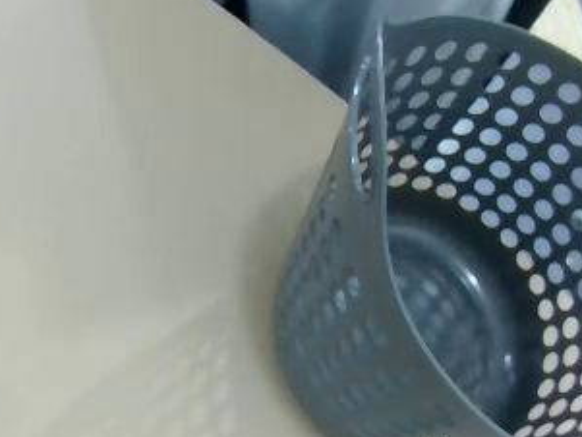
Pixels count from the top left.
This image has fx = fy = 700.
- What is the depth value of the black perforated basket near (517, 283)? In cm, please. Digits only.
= 50.2
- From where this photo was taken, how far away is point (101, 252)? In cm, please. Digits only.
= 44.9
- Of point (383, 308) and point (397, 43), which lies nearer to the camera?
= point (383, 308)
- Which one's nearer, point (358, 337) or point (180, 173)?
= point (358, 337)
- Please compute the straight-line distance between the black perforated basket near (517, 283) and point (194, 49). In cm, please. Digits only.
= 30.7
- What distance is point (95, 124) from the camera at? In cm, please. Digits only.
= 49.1
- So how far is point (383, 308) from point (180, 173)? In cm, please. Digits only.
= 25.8
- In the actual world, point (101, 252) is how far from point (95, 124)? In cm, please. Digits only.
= 10.1
